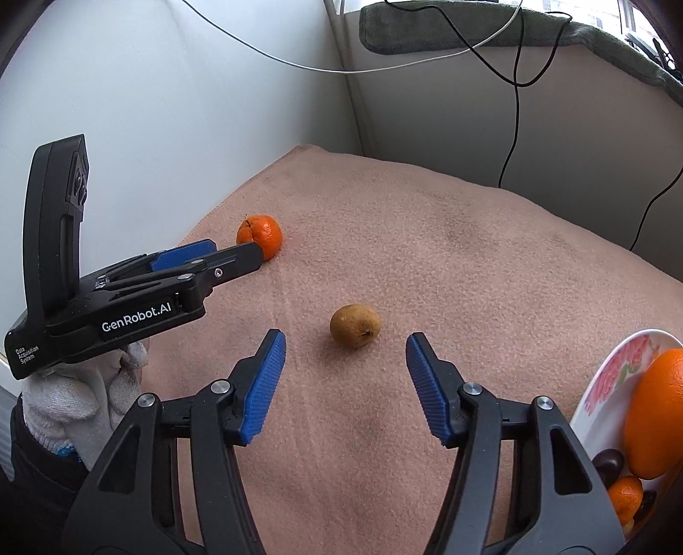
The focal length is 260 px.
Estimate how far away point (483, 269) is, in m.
0.166
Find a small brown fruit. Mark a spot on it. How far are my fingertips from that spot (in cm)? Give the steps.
Where the fingertips would meet: at (345, 342), depth: about 12.9 cm
Small brown fruit: at (354, 324), depth: about 14.3 cm
Forward = object depth - fingertip depth = 14.3 - 12.9 = 1.4 cm
Right of the fingertips: about 0.5 cm
Down from the fingertips: about -0.6 cm
Total distance = sqrt(forward^2 + right^2 + down^2) = sqrt(1.4^2 + 0.5^2 + (-0.6)^2) = 1.6 cm
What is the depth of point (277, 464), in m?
0.116
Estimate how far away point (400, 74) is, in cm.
29.5
